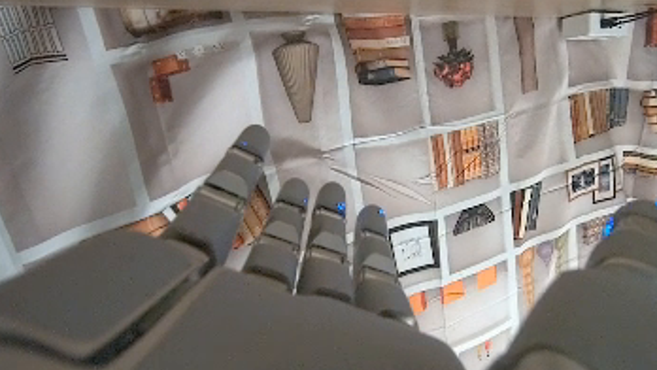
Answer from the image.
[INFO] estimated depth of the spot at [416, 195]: 0.814 m.
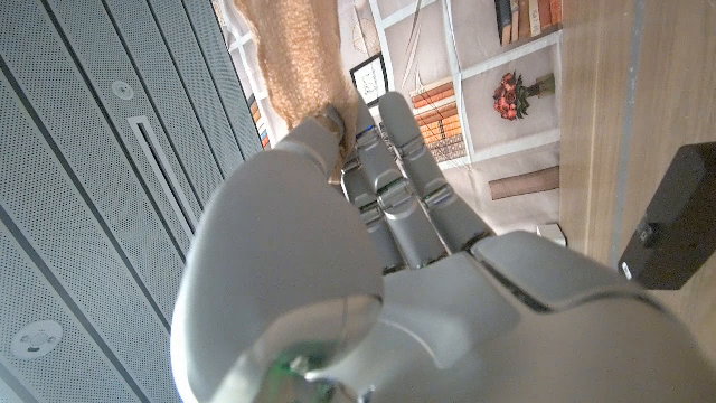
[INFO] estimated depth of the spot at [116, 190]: 1.062 m.
